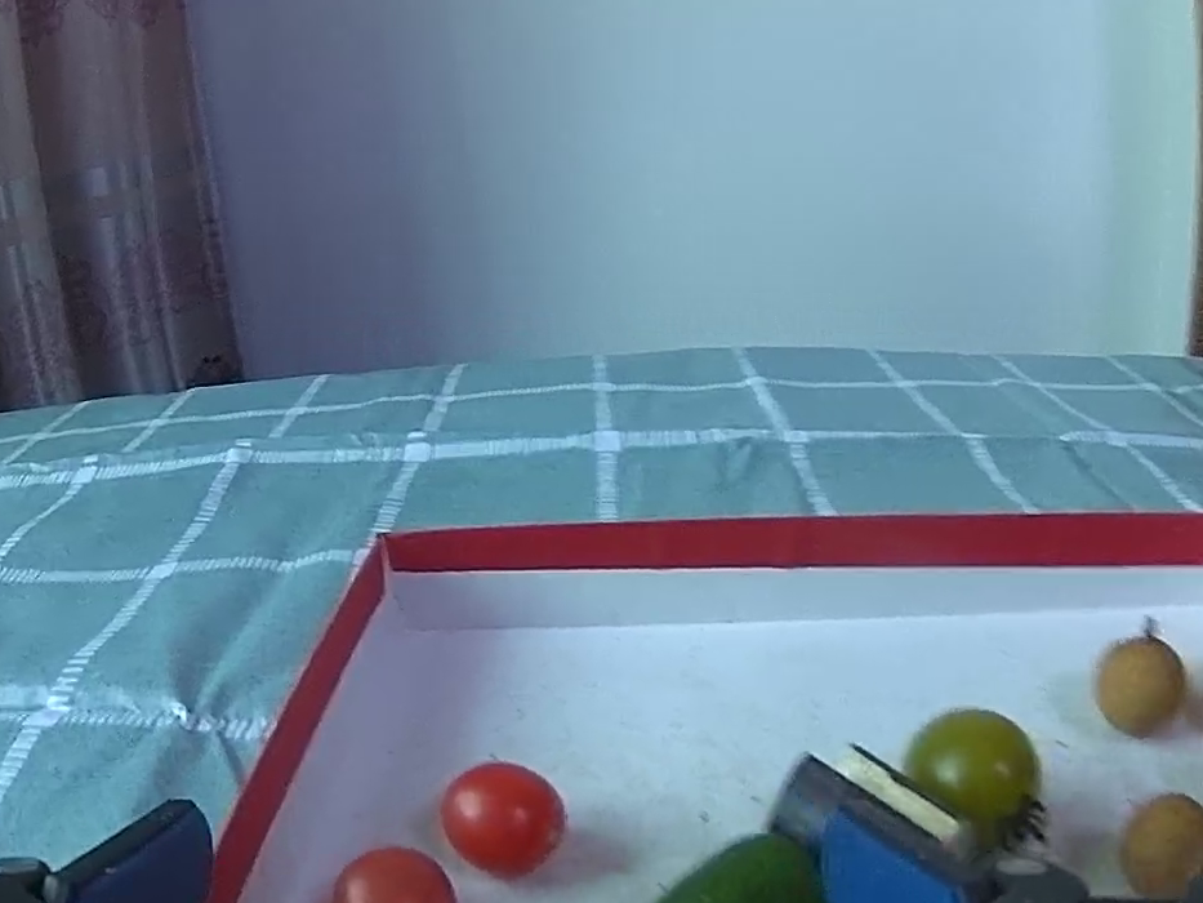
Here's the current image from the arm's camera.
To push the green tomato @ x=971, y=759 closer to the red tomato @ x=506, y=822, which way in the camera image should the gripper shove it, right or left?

left

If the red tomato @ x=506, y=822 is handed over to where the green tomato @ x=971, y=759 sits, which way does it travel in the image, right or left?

right

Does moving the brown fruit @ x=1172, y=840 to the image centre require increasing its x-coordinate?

no

